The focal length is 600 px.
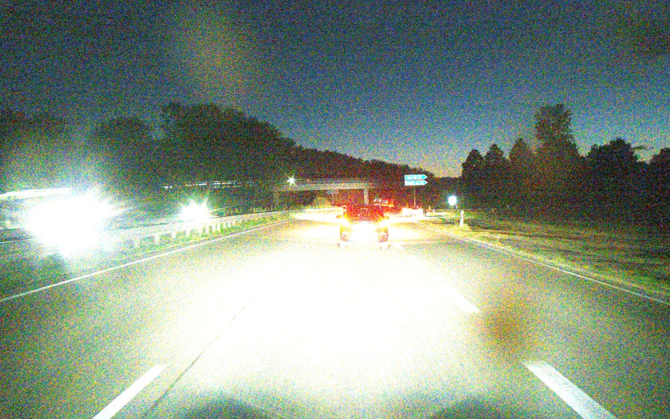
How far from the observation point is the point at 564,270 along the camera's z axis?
14.3 m

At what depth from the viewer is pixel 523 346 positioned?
6.68 m

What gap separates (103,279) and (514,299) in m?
7.82

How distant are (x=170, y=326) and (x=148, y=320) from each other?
570 millimetres

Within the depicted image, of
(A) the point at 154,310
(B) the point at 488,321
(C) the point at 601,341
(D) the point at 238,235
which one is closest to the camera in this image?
(C) the point at 601,341

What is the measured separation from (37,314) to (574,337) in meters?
7.01

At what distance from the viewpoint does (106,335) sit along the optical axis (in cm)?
707

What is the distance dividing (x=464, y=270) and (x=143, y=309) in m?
8.14

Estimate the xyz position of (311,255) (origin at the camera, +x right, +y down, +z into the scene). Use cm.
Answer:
(-70, 129, 1774)

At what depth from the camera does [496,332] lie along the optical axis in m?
7.39

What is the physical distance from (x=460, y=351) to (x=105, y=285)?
7.27 m

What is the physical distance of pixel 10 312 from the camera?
27.6 ft

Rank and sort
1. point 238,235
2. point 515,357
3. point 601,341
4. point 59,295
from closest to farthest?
point 515,357, point 601,341, point 59,295, point 238,235

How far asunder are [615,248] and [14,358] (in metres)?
20.0

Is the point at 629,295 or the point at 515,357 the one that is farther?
the point at 629,295

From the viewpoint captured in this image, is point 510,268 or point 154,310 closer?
point 154,310

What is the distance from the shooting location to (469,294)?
34.3 feet

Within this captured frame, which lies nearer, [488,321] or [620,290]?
[488,321]

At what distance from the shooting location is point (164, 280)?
11.8m

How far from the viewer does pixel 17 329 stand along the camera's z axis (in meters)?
7.33

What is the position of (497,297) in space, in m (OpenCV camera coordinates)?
(2.74, 1.42, 10.13)

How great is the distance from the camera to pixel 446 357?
619 centimetres

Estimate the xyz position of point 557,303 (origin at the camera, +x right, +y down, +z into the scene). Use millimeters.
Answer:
(3530, 1427, 9516)
